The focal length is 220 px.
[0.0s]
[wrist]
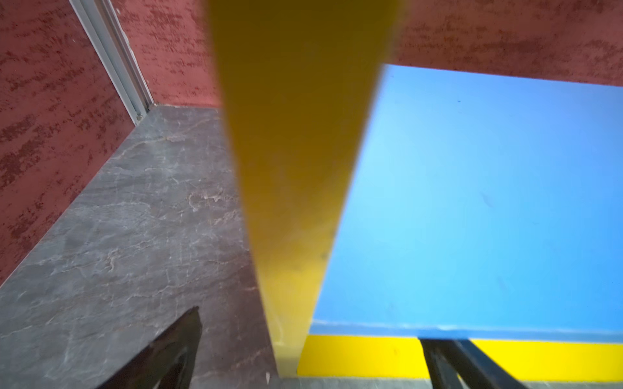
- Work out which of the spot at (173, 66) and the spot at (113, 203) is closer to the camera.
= spot at (113, 203)
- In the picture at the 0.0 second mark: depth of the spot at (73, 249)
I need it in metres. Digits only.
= 0.220
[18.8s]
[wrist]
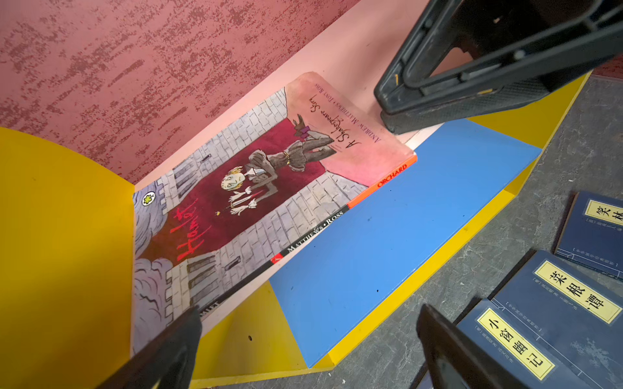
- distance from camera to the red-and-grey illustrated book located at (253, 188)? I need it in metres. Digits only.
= 0.164
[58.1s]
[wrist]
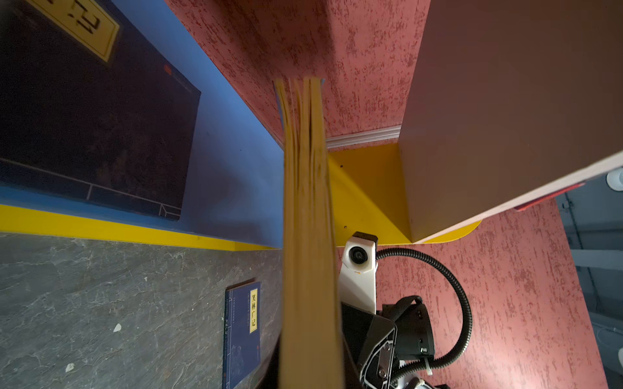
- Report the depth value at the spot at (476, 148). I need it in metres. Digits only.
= 0.153
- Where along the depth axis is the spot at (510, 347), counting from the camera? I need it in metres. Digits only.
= 0.689
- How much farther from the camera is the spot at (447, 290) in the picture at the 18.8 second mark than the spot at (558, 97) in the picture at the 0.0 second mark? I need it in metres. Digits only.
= 0.243
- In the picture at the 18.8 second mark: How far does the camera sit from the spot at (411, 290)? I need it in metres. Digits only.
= 0.445
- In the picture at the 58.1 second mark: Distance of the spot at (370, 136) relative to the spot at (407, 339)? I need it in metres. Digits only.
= 0.758
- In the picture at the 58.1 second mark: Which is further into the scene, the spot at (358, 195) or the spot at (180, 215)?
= spot at (358, 195)
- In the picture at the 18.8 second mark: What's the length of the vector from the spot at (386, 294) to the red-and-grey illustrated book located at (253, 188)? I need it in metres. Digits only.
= 0.280
